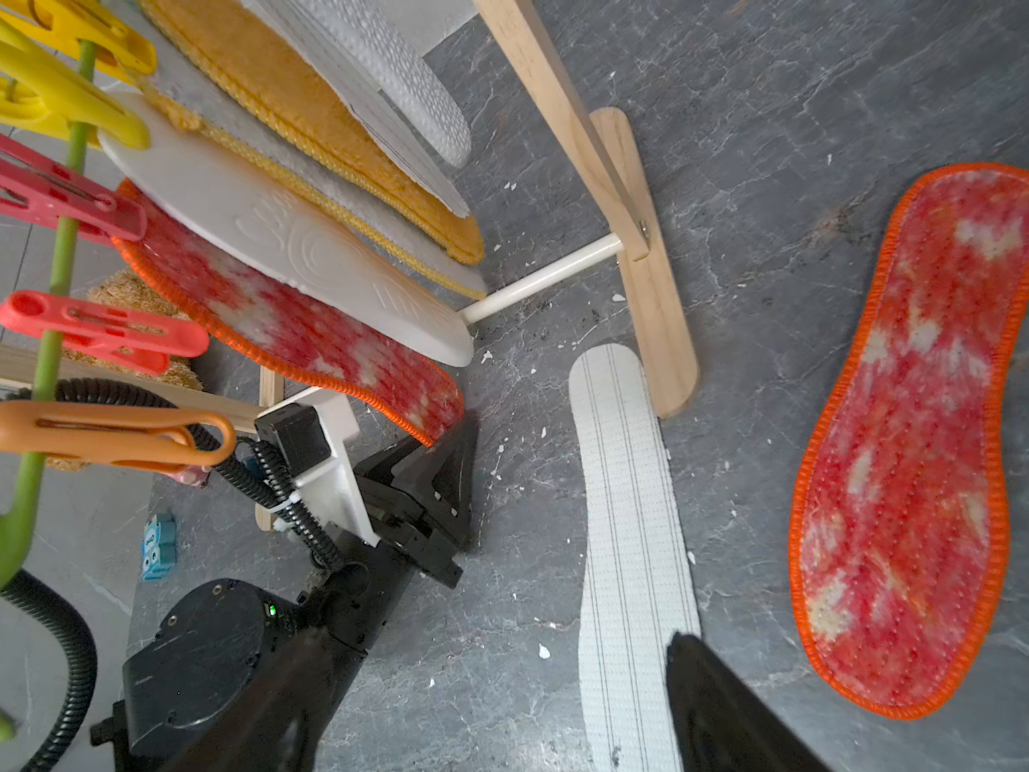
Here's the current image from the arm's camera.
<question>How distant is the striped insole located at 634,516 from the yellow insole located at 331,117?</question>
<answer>approx. 27.6 centimeters</answer>
